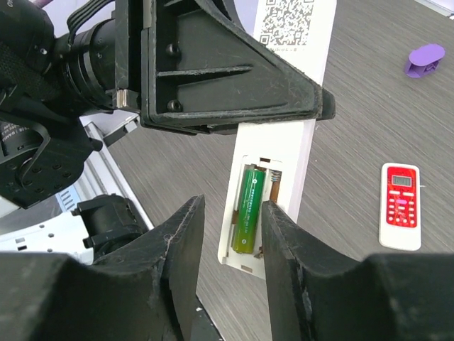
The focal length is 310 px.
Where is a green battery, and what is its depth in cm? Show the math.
Pixel: (254, 177)
Edge pixels: (242, 253), (254, 168)
Span in pixels = sqrt((254 - 242)^2 + (253 - 168)^2) = 86 px
Actual span: about 4.4 cm
Depth = focal length * actual span / span in pixels = 310 * 4.4 / 86 = 15.9 cm
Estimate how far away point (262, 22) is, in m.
0.156
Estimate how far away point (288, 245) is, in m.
0.089
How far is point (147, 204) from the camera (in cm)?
54.5
